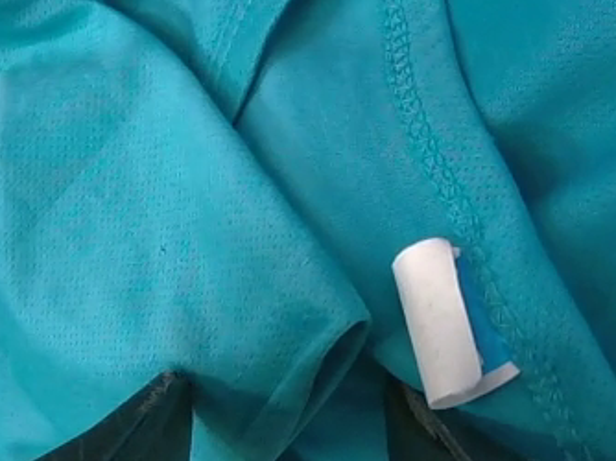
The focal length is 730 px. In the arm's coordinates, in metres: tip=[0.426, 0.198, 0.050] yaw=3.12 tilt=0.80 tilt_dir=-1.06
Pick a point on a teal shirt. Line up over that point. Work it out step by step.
Teal shirt: pixel (122, 153)
Going straight down, the gripper lands at: (284, 389)
Gap right in the picture ≈ -0.040 m
Gap up in the picture ≈ 0.047 m
Picture right, in the arm's axes = (cos(yaw), sin(yaw)) = (cos(3.12), sin(3.12)) = (-1.000, 0.022)
Picture up, in the arm's axes = (-sin(yaw), cos(yaw)) = (-0.022, -1.000)
Move = gap right · picture right + gap up · picture up = -0.040 · (-1.000, 0.022) + 0.047 · (-0.022, -1.000) = (0.039, -0.048) m
Goal = tip + move = (0.426, 0.198) + (0.039, -0.048) = (0.465, 0.150) m
Distance to move = √(0.039² + (-0.048)²) = 0.062 m
Already lined up (within 0.02 m)? 0.062 ≥ 0.02, so no
